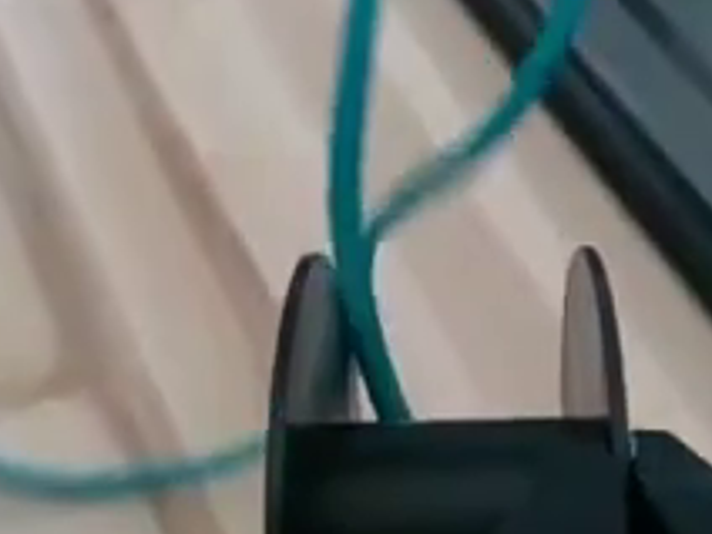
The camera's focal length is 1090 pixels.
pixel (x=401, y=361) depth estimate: 34.1 cm
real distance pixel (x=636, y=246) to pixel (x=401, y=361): 10.8 cm
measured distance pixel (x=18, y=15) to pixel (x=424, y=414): 21.9 cm
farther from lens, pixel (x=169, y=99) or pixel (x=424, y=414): pixel (x=169, y=99)
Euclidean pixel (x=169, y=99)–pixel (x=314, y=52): 6.5 cm
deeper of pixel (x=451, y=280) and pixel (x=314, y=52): pixel (x=314, y=52)
